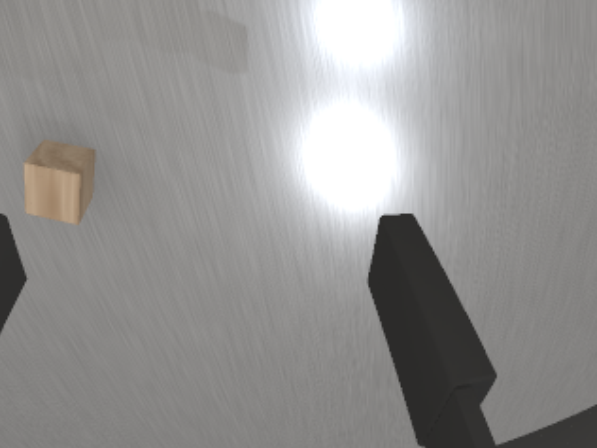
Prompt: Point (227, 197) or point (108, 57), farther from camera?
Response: Point (227, 197) lies farther out.

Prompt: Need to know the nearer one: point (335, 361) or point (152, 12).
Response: The closer one is point (152, 12).

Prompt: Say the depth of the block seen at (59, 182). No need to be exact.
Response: Depth: 17 centimetres.

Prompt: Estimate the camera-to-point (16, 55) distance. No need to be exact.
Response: I'd say 16 centimetres.

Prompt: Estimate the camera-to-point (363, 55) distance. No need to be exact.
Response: Approximately 18 centimetres.

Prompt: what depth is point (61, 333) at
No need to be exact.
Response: I'd say 26 centimetres.

